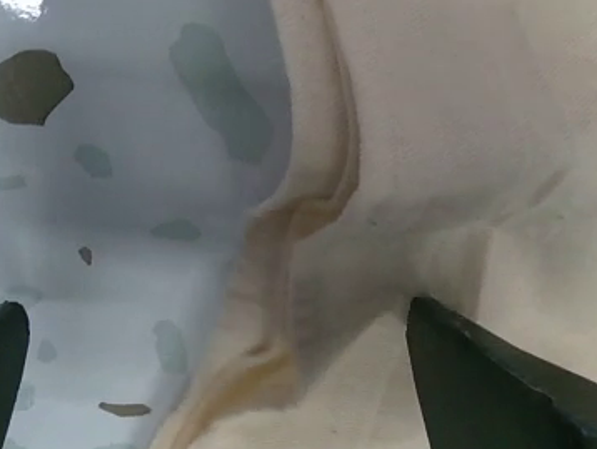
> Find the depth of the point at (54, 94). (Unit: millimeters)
About 125 millimeters.
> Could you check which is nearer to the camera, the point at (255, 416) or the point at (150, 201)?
The nearer one is the point at (150, 201).
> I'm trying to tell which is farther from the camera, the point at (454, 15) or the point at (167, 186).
I think the point at (167, 186).
